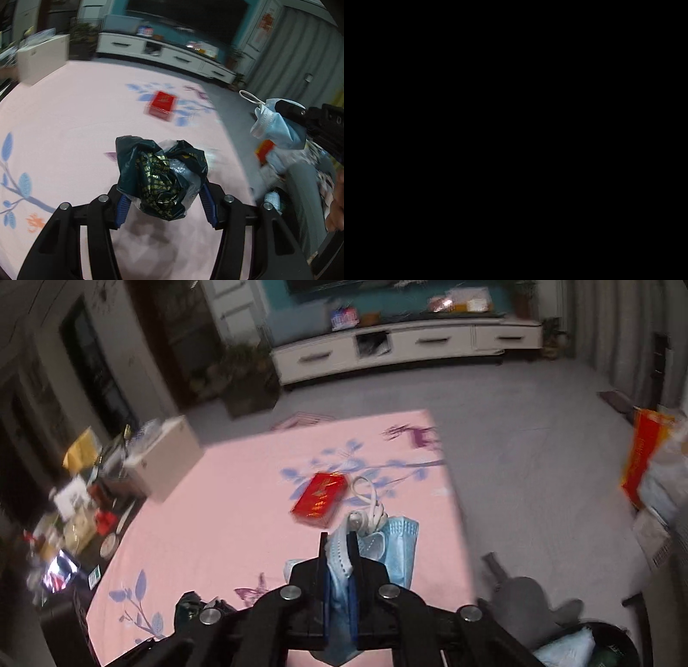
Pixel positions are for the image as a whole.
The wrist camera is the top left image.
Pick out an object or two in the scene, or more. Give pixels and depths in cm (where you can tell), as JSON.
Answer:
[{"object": "trash bin", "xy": [282, 220]}, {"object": "red packet", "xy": [163, 105], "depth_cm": 30.8}, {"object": "pink cloth", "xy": [69, 128], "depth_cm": 20.4}, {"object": "crumpled dark green plastic bag", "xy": [159, 175], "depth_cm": 9.2}]

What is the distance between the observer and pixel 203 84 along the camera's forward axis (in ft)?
6.02

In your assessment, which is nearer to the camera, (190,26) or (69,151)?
(69,151)

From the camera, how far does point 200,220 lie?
0.609 feet

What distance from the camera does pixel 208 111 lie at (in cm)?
41.8

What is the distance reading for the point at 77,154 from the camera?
0.597ft

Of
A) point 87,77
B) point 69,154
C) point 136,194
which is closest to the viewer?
point 136,194

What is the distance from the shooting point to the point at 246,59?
75.70 inches

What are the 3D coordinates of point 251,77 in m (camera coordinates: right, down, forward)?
(1.562, -1.192, 2.148)

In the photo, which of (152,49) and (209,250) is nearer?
(209,250)

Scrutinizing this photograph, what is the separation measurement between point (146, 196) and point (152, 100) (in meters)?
0.26

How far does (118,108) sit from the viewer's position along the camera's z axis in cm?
28.3

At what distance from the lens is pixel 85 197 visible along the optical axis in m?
0.15

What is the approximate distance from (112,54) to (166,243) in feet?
6.38

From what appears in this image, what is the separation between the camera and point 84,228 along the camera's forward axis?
118 millimetres

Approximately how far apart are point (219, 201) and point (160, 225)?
0.414 feet

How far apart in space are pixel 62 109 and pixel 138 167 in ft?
0.86

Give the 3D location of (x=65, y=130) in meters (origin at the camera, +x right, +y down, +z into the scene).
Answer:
(-0.193, -0.016, 0.196)
